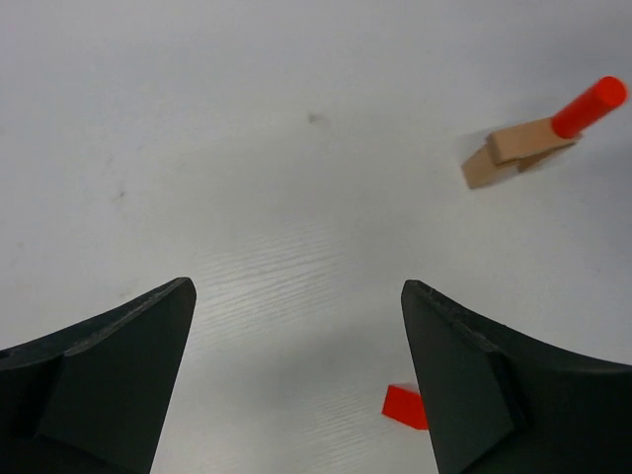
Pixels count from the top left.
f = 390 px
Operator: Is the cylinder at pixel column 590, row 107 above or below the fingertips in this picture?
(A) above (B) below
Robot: (A)
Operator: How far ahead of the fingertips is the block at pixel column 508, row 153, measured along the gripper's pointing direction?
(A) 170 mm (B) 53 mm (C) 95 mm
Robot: (A)
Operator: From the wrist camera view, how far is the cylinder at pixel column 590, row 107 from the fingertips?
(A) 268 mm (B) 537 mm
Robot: (A)
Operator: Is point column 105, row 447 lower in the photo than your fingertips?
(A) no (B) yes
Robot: (B)
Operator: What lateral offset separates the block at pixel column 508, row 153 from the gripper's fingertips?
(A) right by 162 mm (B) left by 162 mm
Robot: (A)
